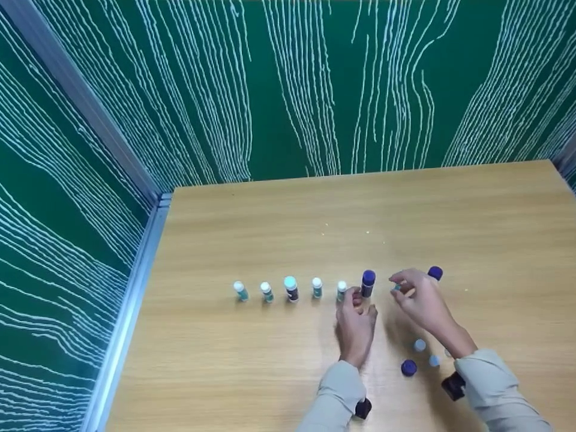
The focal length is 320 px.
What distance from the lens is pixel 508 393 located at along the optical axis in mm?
413

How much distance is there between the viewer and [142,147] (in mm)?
875

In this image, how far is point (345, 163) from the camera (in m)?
0.913

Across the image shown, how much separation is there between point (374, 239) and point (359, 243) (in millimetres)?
40

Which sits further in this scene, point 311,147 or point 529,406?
point 311,147

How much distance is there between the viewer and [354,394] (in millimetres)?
515

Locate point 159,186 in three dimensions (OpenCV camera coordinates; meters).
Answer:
(-0.405, -0.094, 0.998)

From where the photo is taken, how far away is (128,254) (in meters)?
0.902

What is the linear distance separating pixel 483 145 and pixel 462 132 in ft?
0.296

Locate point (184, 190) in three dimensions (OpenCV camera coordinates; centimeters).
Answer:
(-32.3, -7.9, 99.2)

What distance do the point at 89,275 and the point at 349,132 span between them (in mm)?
715

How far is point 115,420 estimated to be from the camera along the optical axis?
0.632 metres

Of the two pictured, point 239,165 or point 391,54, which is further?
point 239,165

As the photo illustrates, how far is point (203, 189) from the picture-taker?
0.982 meters

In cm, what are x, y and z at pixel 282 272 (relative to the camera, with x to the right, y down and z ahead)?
(-1.4, 14.0, 78.7)

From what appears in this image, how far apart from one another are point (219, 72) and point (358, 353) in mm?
633

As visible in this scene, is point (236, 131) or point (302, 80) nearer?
point (302, 80)

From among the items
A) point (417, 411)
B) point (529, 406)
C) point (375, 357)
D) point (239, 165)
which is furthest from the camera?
point (239, 165)

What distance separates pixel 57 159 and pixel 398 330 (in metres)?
0.800

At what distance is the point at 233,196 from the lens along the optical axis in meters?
0.940

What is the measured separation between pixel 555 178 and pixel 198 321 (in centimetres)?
97.5

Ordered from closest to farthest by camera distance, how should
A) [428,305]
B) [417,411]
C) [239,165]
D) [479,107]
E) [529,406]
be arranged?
[529,406]
[428,305]
[417,411]
[479,107]
[239,165]

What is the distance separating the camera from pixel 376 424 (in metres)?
0.574
